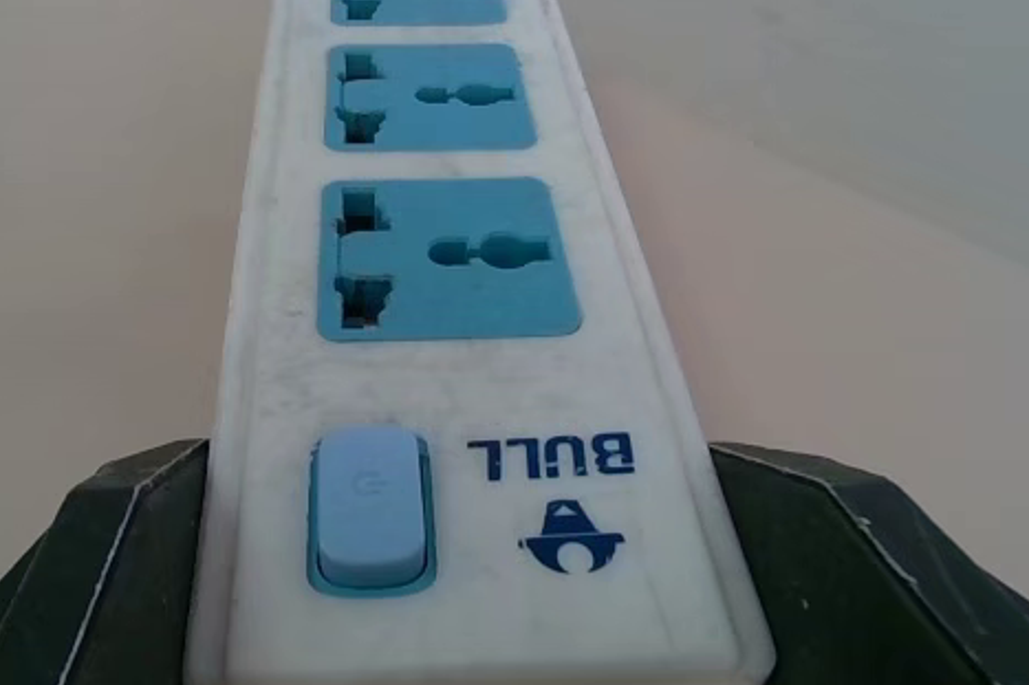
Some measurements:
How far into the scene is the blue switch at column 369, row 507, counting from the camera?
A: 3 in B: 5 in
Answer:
A
